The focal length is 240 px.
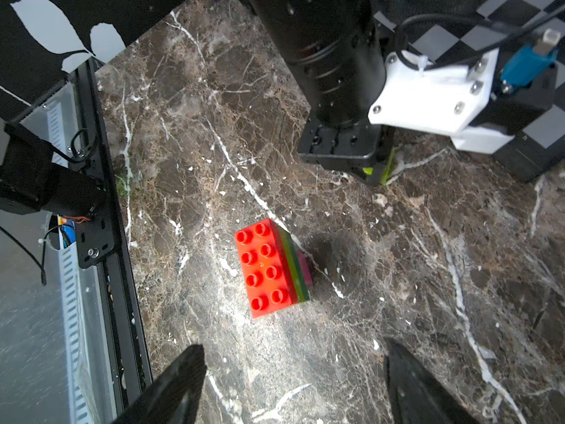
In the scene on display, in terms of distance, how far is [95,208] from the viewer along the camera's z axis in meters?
0.375

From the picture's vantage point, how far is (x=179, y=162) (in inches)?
14.28

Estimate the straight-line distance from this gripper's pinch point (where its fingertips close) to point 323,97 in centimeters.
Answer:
14.1

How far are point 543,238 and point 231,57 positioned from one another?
0.439 m

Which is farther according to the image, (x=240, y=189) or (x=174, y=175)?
(x=174, y=175)

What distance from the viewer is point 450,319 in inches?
8.22

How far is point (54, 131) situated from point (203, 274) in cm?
44.5

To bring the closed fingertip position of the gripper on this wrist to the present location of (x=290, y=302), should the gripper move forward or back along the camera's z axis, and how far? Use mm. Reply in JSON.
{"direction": "forward", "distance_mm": 71}

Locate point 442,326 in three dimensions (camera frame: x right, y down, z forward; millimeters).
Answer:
(147, 98, 209)

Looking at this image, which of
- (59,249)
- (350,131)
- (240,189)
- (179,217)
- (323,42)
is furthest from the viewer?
(59,249)

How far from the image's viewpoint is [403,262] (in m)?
0.233

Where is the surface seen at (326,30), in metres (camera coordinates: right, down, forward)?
(0.023, -0.088, 0.126)

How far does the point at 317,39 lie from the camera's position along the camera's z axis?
128 mm

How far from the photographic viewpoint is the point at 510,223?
21.2cm

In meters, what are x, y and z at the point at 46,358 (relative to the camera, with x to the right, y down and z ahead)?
(-0.337, 0.195, 0.347)

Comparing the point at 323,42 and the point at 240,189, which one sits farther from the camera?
the point at 240,189

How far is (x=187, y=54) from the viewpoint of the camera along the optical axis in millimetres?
417

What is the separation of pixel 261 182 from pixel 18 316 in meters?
0.439

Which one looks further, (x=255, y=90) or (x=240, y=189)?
(x=255, y=90)

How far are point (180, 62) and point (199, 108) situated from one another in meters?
0.107

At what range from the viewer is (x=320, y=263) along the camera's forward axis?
0.259 m

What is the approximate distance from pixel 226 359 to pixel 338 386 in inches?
4.91

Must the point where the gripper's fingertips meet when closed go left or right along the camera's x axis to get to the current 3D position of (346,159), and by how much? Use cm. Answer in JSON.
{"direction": "right", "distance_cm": 4.3}

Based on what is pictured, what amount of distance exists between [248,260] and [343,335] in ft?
0.429

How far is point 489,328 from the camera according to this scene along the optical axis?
0.650ft

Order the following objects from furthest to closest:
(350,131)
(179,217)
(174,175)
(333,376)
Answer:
(174,175)
(179,217)
(333,376)
(350,131)

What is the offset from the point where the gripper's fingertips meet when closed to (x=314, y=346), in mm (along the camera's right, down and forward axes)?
(28, 76, 147)
